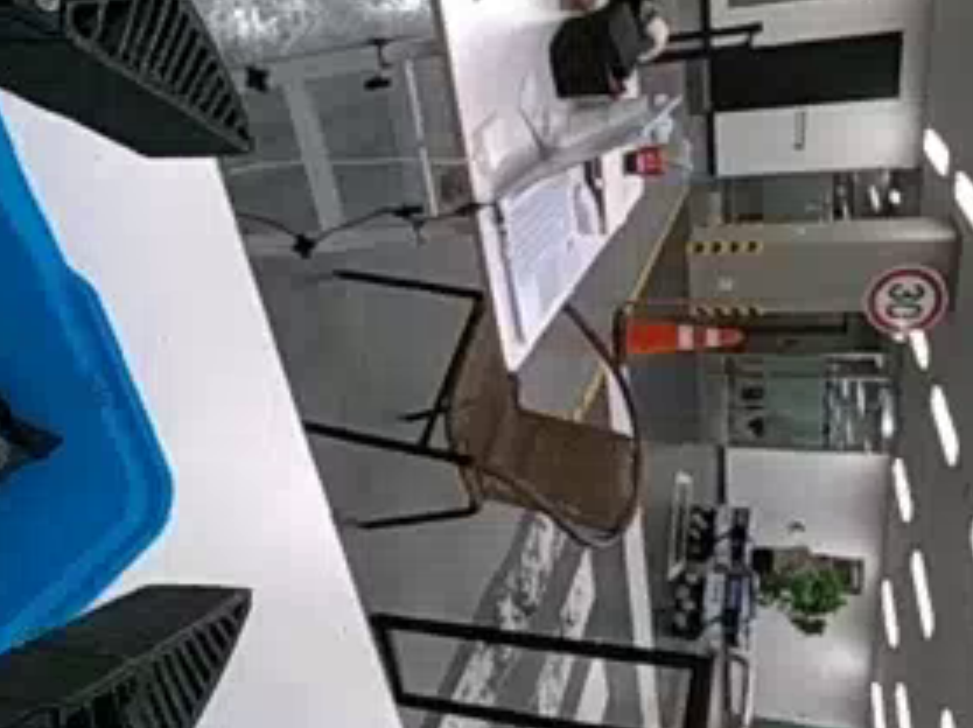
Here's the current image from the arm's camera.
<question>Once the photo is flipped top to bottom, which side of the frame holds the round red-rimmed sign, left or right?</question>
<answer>Right.</answer>
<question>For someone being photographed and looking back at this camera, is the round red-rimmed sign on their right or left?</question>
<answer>Left.</answer>
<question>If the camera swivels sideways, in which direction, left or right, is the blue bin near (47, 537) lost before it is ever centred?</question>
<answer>Right.</answer>
